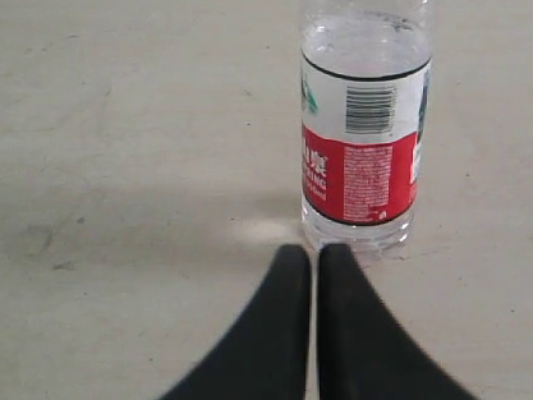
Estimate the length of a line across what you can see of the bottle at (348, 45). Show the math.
True span ≈ 6.4 cm
Edge pixels: (301, 43), (431, 49)
Apparent span = √((431 − 301)² + (49 − 43)²) = 130 px
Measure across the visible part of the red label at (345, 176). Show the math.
True span ≈ 6.1 cm
Edge pixels: (303, 174), (414, 180)
Apparent span = √((414 − 303)² + (180 − 174)²) = 111 px
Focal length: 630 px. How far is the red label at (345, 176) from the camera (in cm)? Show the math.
Depth = focal length × true span / apparent span = 630 × 6.1 / 111 = 34.6 cm
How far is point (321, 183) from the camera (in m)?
0.34
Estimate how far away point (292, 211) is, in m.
0.38
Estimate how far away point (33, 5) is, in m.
0.65
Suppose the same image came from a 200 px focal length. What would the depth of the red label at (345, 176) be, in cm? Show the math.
Depth = focal length × true span / apparent span = 200 × 6.1 / 111 = 11.0 cm
